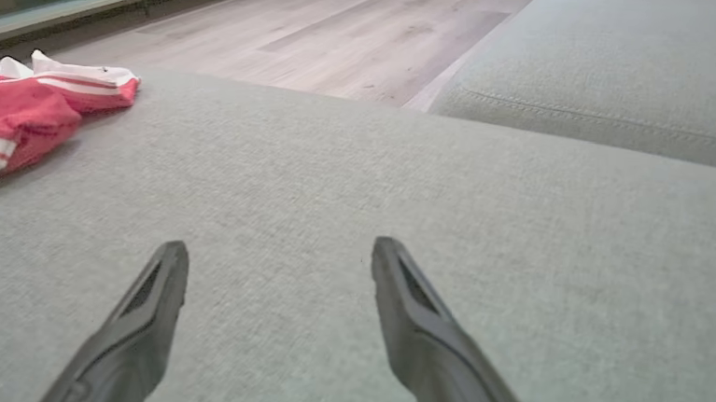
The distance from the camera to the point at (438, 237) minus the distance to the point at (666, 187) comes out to -5.8cm.
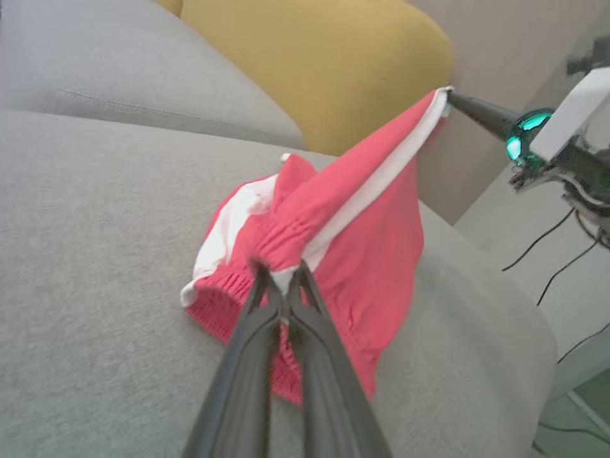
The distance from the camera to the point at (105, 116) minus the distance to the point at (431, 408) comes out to 22.7cm.
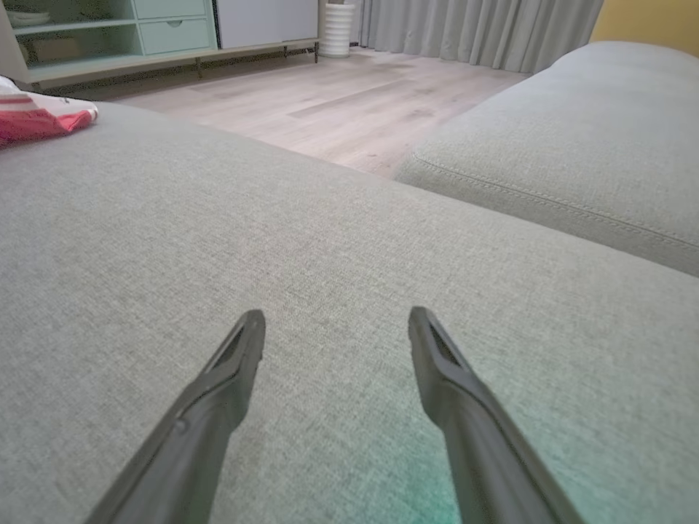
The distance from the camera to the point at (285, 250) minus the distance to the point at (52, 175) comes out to -5.8cm.
